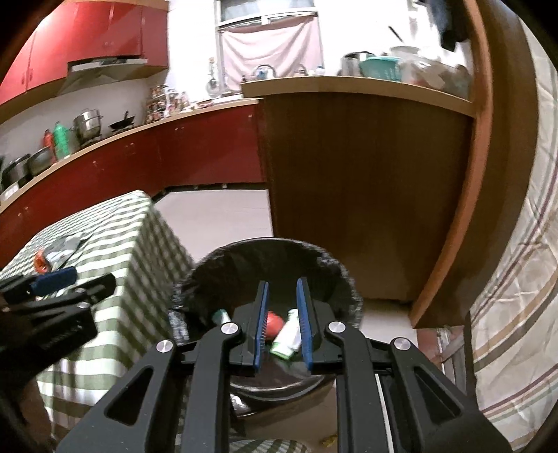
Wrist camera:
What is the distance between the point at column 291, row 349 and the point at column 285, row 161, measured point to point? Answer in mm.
~425 mm.
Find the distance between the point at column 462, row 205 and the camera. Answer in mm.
~414 mm.
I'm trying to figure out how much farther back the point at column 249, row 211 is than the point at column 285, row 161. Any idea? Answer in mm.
~1012 mm.
